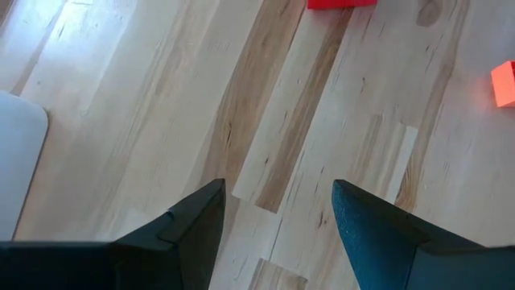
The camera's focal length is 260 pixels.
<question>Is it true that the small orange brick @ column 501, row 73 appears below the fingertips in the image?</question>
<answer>No.</answer>
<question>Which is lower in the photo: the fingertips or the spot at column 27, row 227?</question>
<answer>The spot at column 27, row 227 is lower in the photo.</answer>
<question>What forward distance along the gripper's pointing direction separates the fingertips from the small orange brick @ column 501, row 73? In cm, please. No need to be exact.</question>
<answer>12 cm from the fingertips.</answer>
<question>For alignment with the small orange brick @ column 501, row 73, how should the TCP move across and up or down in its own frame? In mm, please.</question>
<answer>Move the gripper 183 mm right and 40 mm up.</answer>
